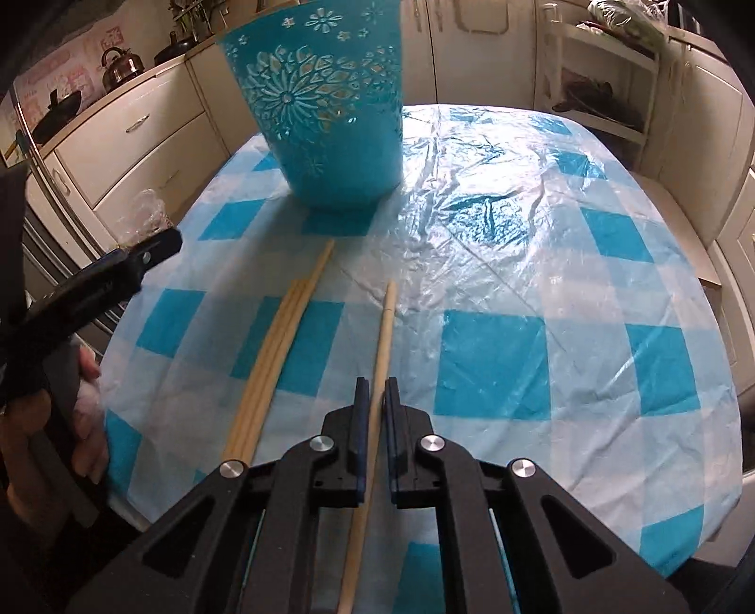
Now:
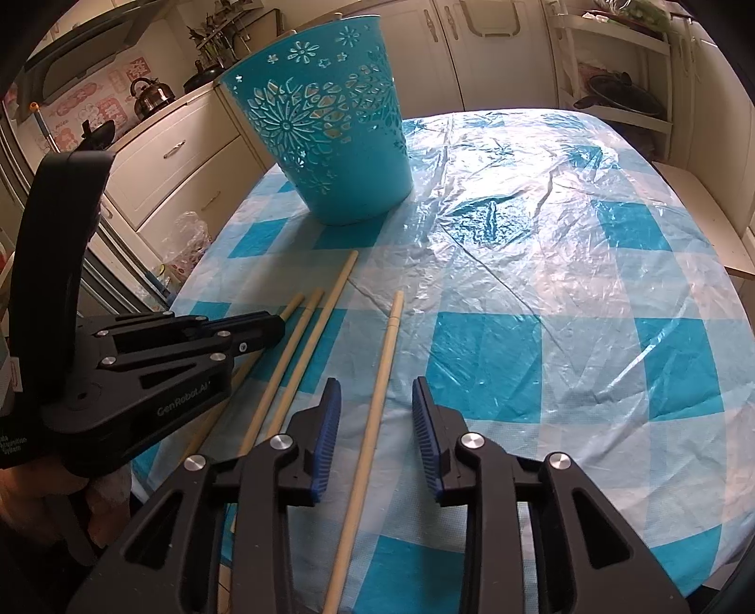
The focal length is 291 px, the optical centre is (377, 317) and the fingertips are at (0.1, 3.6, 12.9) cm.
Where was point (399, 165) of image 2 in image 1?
[395, 153]
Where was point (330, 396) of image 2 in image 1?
[363, 395]
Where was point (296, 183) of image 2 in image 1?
[284, 162]
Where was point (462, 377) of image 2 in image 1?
[475, 377]
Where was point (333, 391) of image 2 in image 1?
[365, 389]
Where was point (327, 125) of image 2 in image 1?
[333, 103]
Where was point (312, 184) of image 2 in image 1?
[303, 165]
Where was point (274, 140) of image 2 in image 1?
[269, 113]
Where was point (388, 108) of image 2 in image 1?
[395, 92]
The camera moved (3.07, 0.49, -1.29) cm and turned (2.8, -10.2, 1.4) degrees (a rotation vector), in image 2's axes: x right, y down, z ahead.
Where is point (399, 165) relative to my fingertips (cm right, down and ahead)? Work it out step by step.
In image 1: (395, 153)
Lens distortion: large, but it has little effect on this depth
Corrected for the turn = (395, 153) rotated by (-2.8, 10.2, -1.4) degrees = (443, 166)
Parallax in x = 443 - 399 = 44 px
Pixels from centre = 443 - 377 = 66 px
Depth = (focal length * move right - pixels from centre * move ahead) / parallax = (291 * 3.07 - 66 * (-1.29)) / 44 = (893.37 - (-85.14)) / 44 = 978.51 / 44 = 22.2 cm
Right of the camera: about 1.8 cm
Down from the camera: about -12.9 cm
Offset = (right, down, depth) - fingertips = (1.8, -12.9, 22.2) - (0.1, 3.6, 12.9) = (1.7, -16.5, 9.3) cm
Between the fingers? no
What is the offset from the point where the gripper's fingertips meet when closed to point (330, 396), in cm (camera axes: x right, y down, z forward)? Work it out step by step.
In image 1: (363, 395)
Lens distortion: small
Corrected for the turn = (363, 395) rotated by (-2.8, 10.2, -1.4) degrees = (417, 411)
Parallax in x = 417 - 330 = 87 px
Pixels from centre = 417 - 377 = 40 px
Depth = (focal length * move right - pixels from centre * move ahead) / parallax = (291 * 3.07 - 40 * (-1.29)) / 87 = (893.37 - (-51.6)) / 87 = 944.97 / 87 = 10.9 cm
Right of the camera: about -1.9 cm
Down from the camera: about 3.1 cm
Offset = (right, down, depth) - fingertips = (-1.9, 3.1, 10.9) - (0.1, 3.6, 12.9) = (-2.0, -0.5, -2.0) cm
Between the fingers? maybe
